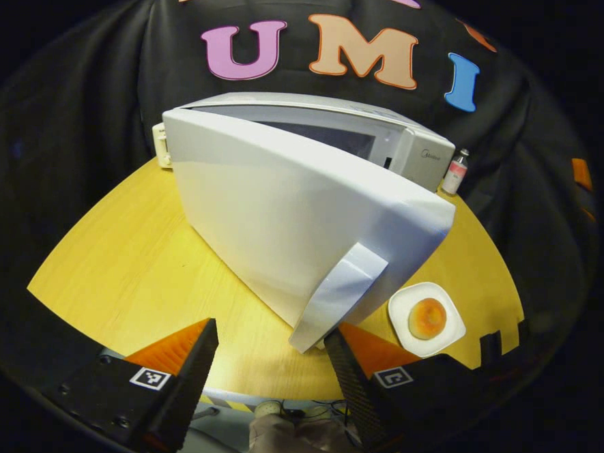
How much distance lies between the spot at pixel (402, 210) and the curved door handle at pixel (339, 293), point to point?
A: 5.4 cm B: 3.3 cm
A
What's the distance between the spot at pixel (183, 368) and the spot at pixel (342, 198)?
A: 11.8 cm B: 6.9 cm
A
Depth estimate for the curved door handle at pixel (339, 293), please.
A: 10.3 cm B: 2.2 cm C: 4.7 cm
A
